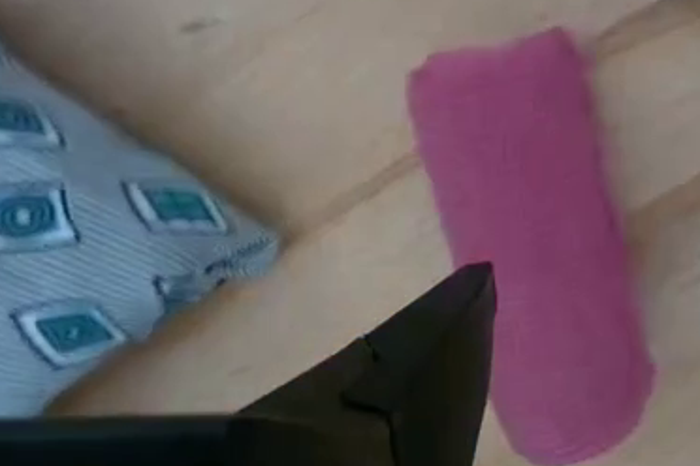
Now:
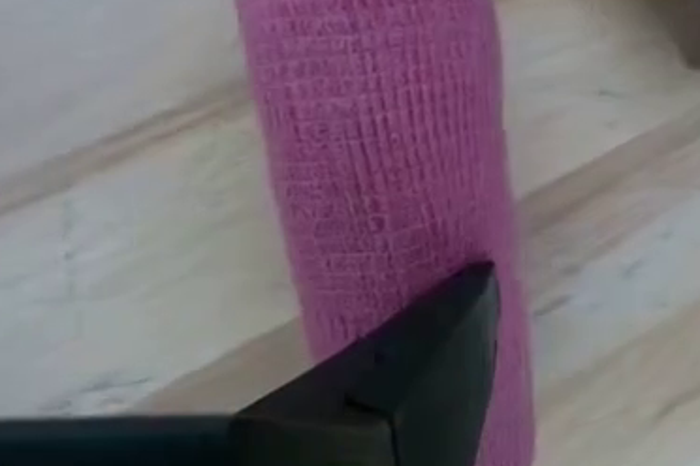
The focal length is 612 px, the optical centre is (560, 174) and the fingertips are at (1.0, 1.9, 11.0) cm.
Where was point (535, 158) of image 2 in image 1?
[671, 163]
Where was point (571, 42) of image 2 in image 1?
[699, 69]
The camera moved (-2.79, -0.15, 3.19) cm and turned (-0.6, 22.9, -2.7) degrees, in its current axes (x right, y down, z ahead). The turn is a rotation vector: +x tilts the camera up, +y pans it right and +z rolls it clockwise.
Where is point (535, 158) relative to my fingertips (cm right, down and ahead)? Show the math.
In image 1: (671, 163)
Lens distortion: small
Without the rotation = (671, 163) rotated by (0.6, -22.9, 2.7) degrees = (424, 156)
Parallax in x = 424 - 535 = -111 px
Pixels from centre = 424 - 560 = -136 px
Depth = (focal length · move right - pixels from centre · move ahead) / parallax = (612 · (-2.79) - (-136) · 3.19) / (-111) = (-1707.48 - (-433.84)) / (-111) = -1273.64 / (-111) = 11.5 cm
Right of the camera = (x - centre x) · depth / focal length = (535 - 560) · 11.5 / 612 = -0.5 cm
Down from the camera = (y - centre y) · depth / focal length = (158 - 174) · 11.5 / 612 = -0.3 cm
From the fingertips = (right, down, depth) - fingertips = (-0.5, -0.3, 11.5) - (1.0, 1.9, 11.0) = (-1.5, -2.2, 0.5) cm
If I closed now, would that point be between the fingertips? no
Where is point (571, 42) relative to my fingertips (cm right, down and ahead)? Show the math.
In image 1: (699, 69)
Lens distortion: small
Without the rotation = (699, 69) rotated by (0.6, -22.9, 2.7) degrees = (456, 64)
Parallax in x = 456 - 571 = -115 px
Pixels from centre = 456 - 560 = -104 px
Depth = (focal length · move right - pixels from centre · move ahead) / parallax = (612 · (-2.79) - (-104) · 3.19) / (-115) = (-1707.48 - (-331.76)) / (-115) = -1375.72 / (-115) = 12.0 cm
Right of the camera = (x - centre x) · depth / focal length = (571 - 560) · 12.0 / 612 = 0.2 cm
Down from the camera = (y - centre y) · depth / focal length = (42 - 174) · 12.0 / 612 = -2.6 cm
From the fingertips = (right, down, depth) - fingertips = (0.2, -2.6, 12.0) - (1.0, 1.9, 11.0) = (-0.8, -4.5, 1.0) cm
If I closed now, would that point be between the fingertips? no
